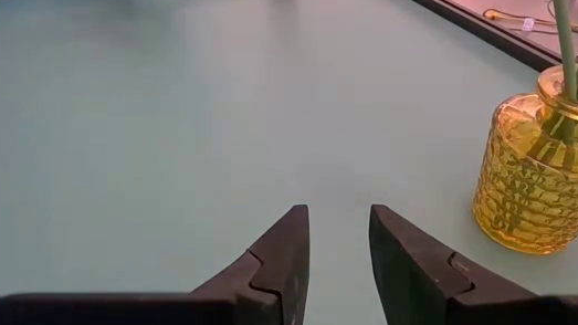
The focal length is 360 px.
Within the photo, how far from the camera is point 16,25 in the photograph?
0.539m

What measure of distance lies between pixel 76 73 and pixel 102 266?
0.286 metres

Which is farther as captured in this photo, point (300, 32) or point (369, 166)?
point (300, 32)

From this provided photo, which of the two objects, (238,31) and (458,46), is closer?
(458,46)

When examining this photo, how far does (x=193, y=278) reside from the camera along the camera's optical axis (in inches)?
8.73

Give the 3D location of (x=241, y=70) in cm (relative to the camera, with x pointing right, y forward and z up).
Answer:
(-5.2, 40.0, 10.2)

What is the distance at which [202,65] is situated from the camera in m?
0.415

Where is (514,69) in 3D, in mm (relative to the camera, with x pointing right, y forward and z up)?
(231, 353, 96)

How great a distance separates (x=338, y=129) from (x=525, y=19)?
100.25 inches

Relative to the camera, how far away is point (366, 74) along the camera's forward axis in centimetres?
37.2

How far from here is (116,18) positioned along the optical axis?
21.19 inches

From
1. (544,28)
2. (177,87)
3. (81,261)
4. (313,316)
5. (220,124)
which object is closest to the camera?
(313,316)

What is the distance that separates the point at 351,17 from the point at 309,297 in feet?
1.290

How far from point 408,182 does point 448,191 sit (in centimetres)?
2.8

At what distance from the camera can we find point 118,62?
438mm

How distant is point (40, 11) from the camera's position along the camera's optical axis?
57.4 centimetres

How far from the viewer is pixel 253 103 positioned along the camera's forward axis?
1.156 feet

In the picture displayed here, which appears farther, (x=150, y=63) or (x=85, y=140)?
(x=150, y=63)

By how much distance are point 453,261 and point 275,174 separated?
216 millimetres

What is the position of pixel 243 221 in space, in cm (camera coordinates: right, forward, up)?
(-3.1, 25.0, -4.1)

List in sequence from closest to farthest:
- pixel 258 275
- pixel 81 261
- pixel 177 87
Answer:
1. pixel 258 275
2. pixel 81 261
3. pixel 177 87

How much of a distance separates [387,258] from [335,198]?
0.559ft

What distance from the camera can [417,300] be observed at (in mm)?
69
